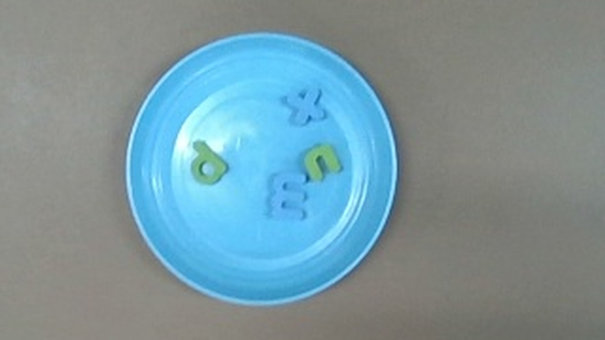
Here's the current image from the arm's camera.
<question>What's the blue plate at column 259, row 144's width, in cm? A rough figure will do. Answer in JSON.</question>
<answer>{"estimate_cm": 20}</answer>
